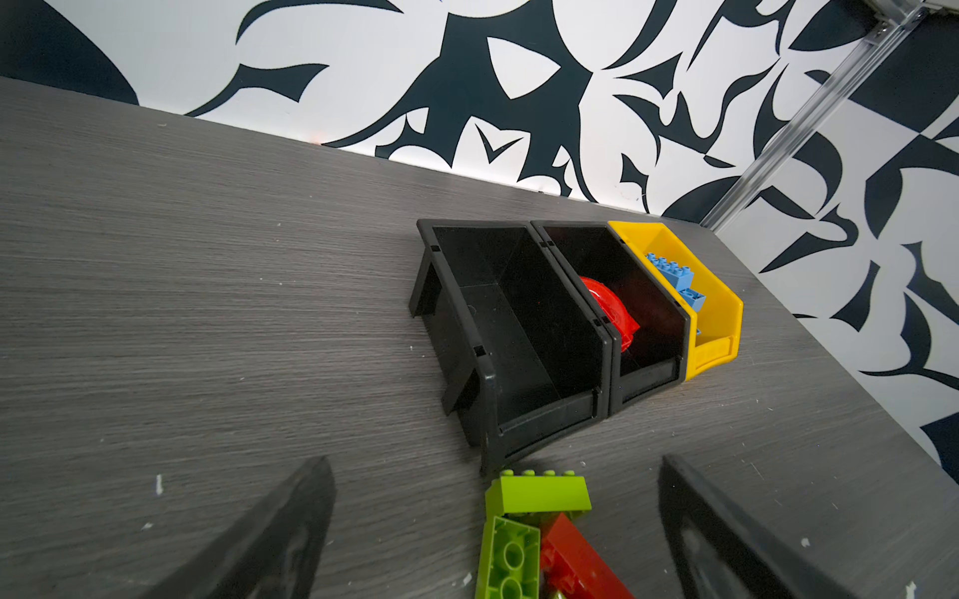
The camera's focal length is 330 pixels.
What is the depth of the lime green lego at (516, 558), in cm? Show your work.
True size ≈ 3.6 cm
Opposite edges: (480, 557), (539, 559)
Size in pixels = √((539 − 480)² + (559 − 557)²) = 59 px
Distance from the camera = focal length × true size / size in pixels = 330 × 3.6 / 59 = 20.1 cm
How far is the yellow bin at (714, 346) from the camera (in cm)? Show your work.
True size ≈ 18.8 cm
Opposite edges: (656, 223), (725, 363)
Size in pixels = √((725 − 656)² + (363 − 223)²) = 156 px
Distance from the camera = focal length × true size / size in pixels = 330 × 18.8 / 156 = 39.8 cm
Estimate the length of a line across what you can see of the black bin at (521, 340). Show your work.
True size ≈ 18.5 cm
Opposite edges: (449, 220), (559, 436)
Size in pixels = √((559 − 449)² + (436 − 220)²) = 242 px
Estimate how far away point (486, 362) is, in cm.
20.9
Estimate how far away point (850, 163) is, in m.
0.62
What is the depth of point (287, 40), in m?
0.40
